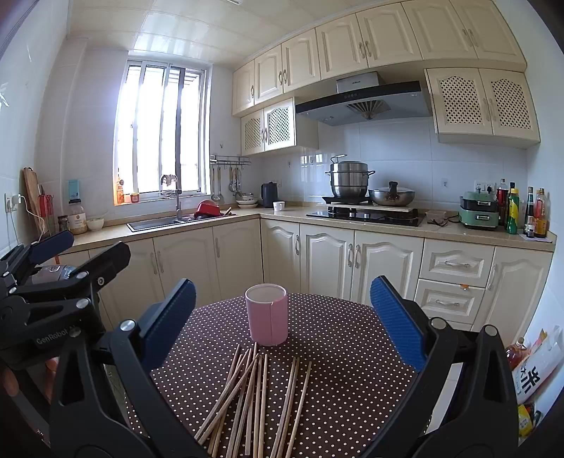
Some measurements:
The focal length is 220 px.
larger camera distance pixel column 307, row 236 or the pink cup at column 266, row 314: Pixel column 307, row 236
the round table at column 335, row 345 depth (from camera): 0.4 metres
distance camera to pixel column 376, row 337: 0.4 metres
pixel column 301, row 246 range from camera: 1.5 metres
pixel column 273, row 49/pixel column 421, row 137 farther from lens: Pixel column 273, row 49
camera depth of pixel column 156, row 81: 1.5 metres
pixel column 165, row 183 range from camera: 1.5 metres
